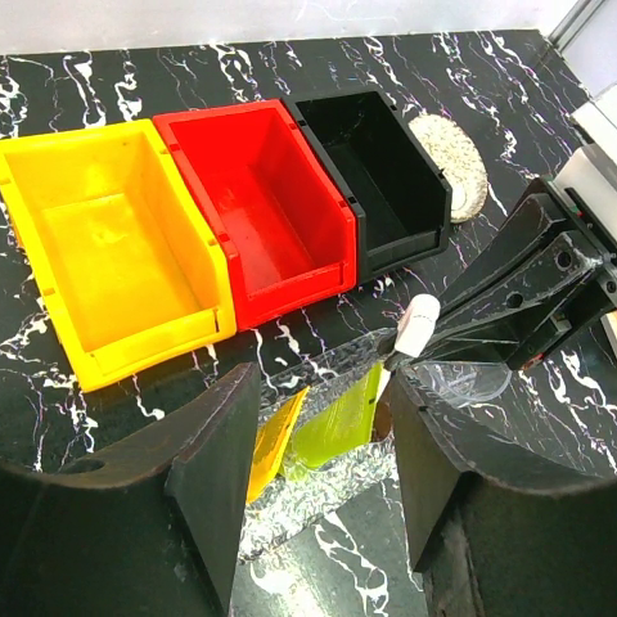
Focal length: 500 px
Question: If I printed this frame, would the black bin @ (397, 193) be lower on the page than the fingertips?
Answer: no

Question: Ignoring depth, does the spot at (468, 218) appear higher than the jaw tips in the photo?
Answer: yes

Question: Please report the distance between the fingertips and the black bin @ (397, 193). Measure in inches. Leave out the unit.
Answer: 16.6

